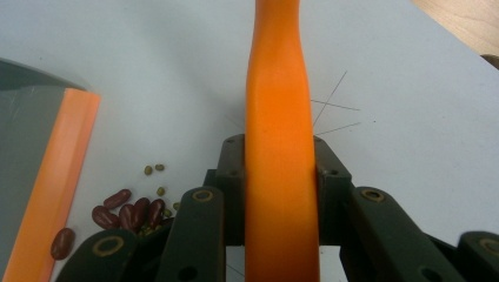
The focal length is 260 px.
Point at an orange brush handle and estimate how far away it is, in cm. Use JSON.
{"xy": [281, 240], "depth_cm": 7.4}
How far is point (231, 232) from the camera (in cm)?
7.8
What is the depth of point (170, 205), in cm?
13.8
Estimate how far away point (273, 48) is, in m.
0.10
